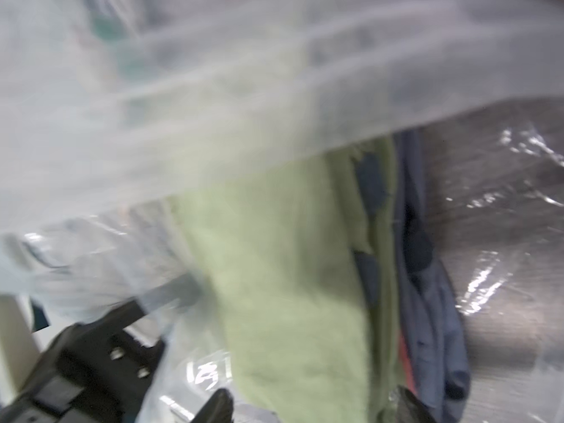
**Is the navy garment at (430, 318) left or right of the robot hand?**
right

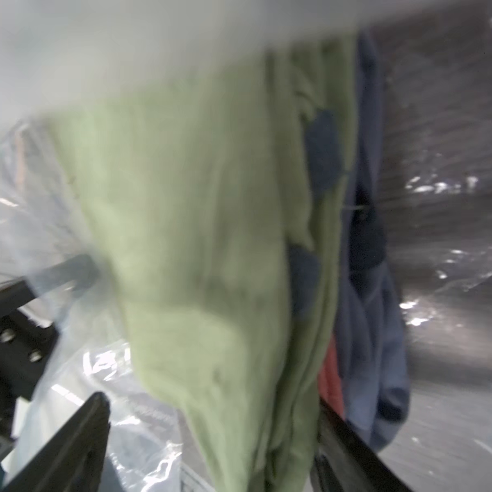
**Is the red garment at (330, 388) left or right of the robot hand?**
right

